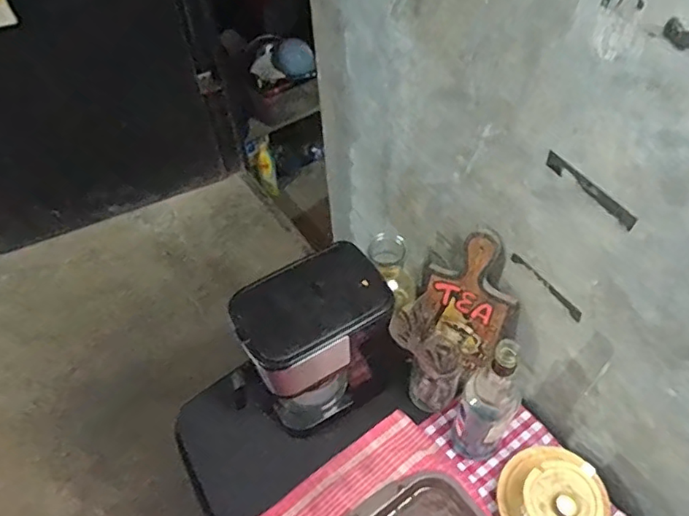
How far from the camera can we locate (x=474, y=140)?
71.0cm

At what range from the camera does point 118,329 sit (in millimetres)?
1907

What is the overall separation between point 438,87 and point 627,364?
0.426 metres

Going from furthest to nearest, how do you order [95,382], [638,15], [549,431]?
[95,382] → [549,431] → [638,15]

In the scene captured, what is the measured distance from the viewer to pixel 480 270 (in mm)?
794

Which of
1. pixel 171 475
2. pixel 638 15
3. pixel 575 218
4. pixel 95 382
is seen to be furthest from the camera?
pixel 95 382

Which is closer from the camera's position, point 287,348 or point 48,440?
point 287,348

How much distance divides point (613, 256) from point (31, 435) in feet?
5.379

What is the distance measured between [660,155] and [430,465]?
0.556 meters

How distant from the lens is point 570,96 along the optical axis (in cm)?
54.8

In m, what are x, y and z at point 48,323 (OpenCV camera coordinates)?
(-0.958, 0.214, 1.900)

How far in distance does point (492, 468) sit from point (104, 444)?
121.0 centimetres

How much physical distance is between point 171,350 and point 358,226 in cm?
96.3

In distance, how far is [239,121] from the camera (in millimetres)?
2631

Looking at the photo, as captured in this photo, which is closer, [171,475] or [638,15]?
[638,15]

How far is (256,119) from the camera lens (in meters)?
2.599

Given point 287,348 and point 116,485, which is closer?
point 287,348

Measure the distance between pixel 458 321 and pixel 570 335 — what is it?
0.178 meters

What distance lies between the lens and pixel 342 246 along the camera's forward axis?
2.573 ft

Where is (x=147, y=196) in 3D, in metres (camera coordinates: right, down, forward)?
(-0.744, -0.234, 2.204)

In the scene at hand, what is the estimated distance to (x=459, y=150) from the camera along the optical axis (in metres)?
0.747

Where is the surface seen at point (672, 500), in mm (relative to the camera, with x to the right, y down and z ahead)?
(432, 319, 698)

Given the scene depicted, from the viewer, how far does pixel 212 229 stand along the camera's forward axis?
2105mm
